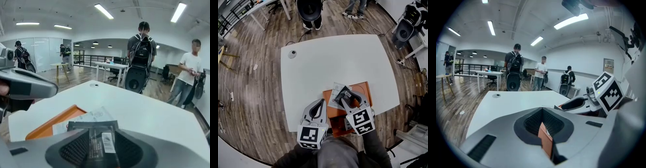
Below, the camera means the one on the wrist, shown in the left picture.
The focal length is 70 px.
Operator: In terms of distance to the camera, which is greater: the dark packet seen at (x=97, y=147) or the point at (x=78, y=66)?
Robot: The point at (x=78, y=66)
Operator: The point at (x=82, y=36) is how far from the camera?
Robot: 4.88 m
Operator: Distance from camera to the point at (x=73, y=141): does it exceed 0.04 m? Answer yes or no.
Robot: Yes
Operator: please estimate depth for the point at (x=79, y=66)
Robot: 5.68 m
